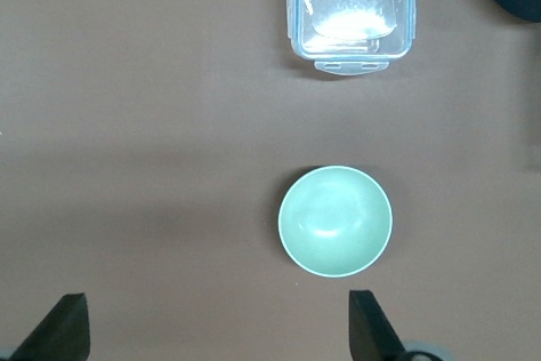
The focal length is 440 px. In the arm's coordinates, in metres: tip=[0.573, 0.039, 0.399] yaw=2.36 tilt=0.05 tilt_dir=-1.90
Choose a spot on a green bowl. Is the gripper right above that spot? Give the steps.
Green bowl: at (334, 216)
Where the gripper would land: (243, 162)
Error right in the image ≈ 0.115 m
Error up in the image ≈ -0.069 m
Image right, in the arm's axes = (cos(yaw), sin(yaw)) = (cos(2.36), sin(2.36)) = (-0.710, 0.704)
Image up, in the arm's axes = (-sin(yaw), cos(yaw)) = (-0.704, -0.710)
Move = error right × image right + error up × image up = 0.115 × (-0.710, 0.704) + (-0.069) × (-0.704, -0.710) = (-0.033, 0.130) m
Goal = tip + move = (0.573, 0.039) + (-0.033, 0.130) = (0.540, 0.169) m
Length of the move = √((-0.033)² + 0.130²) = 0.134 m
Lined up (within 0.02 m)? 0.134 ≥ 0.02, so no
